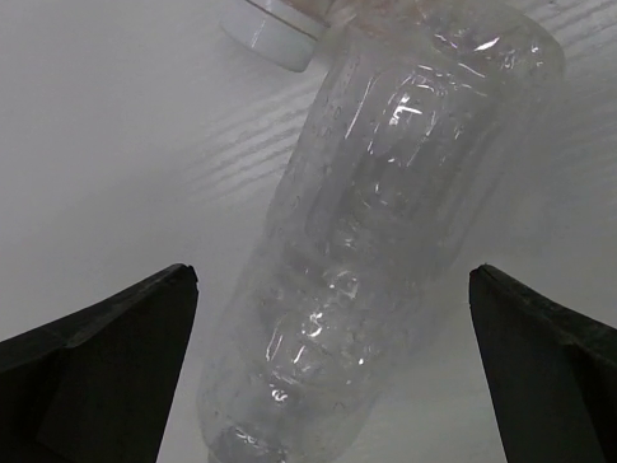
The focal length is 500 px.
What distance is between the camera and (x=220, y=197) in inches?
8.44

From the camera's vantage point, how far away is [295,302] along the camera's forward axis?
0.164 metres

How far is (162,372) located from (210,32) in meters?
0.133

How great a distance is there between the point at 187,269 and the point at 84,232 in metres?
0.114

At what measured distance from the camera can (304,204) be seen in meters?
0.158

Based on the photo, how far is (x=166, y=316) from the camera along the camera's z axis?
0.129 m

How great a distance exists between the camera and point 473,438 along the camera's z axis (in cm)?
21.5

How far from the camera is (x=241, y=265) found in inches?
8.70

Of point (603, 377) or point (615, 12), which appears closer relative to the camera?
point (603, 377)

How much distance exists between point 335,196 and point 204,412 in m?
0.101

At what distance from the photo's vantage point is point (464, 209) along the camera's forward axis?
0.189 meters

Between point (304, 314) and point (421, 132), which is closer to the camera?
point (421, 132)

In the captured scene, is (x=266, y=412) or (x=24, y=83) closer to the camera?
(x=266, y=412)

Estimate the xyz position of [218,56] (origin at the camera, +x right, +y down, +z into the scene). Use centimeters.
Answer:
(-3.6, -7.0, 19.8)

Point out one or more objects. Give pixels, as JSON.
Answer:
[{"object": "crinkled clear bottle", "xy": [372, 244]}]

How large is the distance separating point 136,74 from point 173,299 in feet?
0.386

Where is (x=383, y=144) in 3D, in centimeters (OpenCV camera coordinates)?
(2.2, -2.5, 14.1)

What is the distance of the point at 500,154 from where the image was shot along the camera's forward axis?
0.591ft
